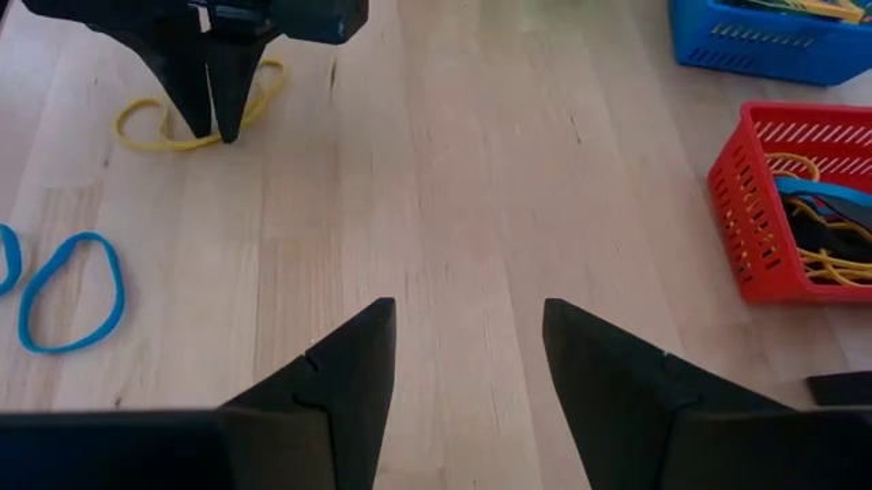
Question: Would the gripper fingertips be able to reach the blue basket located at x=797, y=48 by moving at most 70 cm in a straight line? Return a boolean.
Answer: True

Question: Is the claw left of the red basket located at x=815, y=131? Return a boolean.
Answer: True

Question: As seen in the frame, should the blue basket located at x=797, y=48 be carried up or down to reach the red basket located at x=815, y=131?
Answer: down

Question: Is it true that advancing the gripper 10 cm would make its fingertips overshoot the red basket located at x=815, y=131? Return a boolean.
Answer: False

